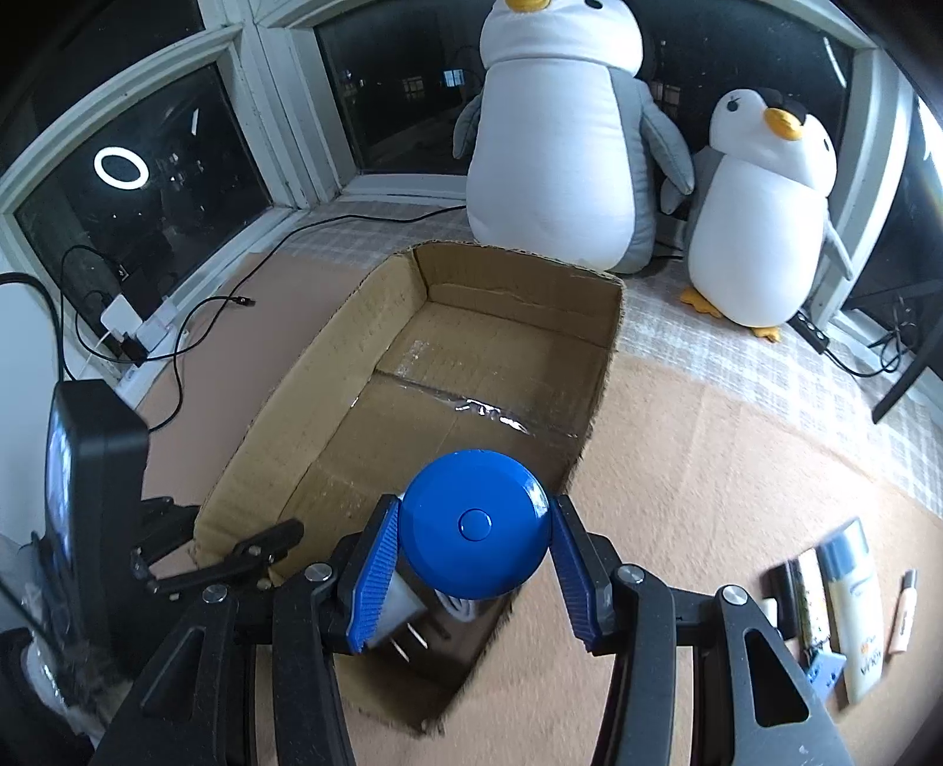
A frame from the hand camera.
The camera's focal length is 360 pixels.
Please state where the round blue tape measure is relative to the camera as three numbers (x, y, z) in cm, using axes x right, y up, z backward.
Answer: [0.0, -3.2, -10.6]
